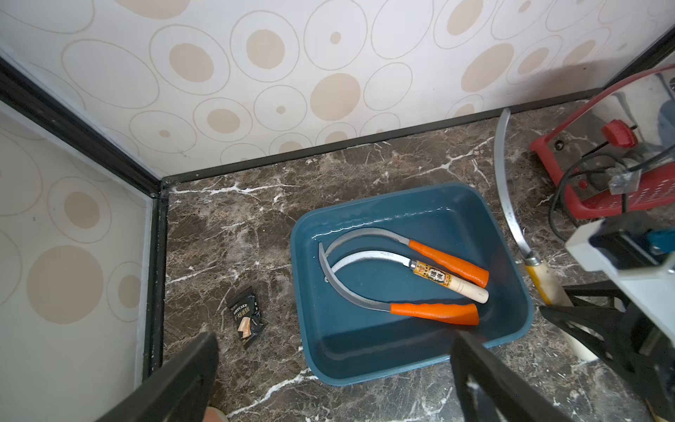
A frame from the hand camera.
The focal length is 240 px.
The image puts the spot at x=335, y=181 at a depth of 51.7 centimetres.
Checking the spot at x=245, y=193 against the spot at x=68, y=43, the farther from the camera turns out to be the spot at x=245, y=193.
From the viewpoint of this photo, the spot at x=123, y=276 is 43.7 centimetres away.
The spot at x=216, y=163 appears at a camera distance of 54.6 centimetres.
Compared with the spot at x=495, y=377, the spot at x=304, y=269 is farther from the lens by 35.8 centimetres.
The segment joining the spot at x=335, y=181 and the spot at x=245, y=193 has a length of 19.3 centimetres.
